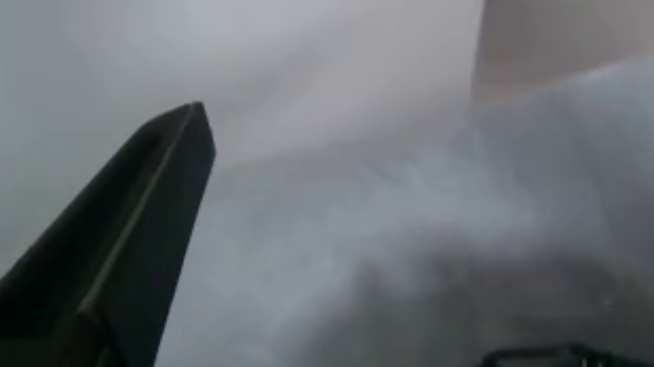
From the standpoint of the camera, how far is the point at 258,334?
2.410 feet

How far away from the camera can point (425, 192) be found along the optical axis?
731 millimetres

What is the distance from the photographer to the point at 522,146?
725 millimetres

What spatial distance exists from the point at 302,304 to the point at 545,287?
254 mm

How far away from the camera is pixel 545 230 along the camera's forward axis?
28.03 inches

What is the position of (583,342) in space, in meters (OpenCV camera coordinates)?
(0.267, 0.167, 0.696)

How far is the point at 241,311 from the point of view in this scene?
2.424ft

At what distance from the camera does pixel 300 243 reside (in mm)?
739

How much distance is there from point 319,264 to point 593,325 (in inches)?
11.57

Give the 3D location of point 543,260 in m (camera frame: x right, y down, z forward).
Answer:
(0.229, 0.082, 0.709)

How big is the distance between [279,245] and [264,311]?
0.07 m

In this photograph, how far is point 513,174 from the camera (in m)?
0.72

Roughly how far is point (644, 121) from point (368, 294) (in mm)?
352

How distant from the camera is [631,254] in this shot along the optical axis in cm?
69.7

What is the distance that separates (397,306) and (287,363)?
12.7cm

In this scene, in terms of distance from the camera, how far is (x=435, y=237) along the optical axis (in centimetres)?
72.5

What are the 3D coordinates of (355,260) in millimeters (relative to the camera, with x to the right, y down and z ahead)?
(32, 81, 732)
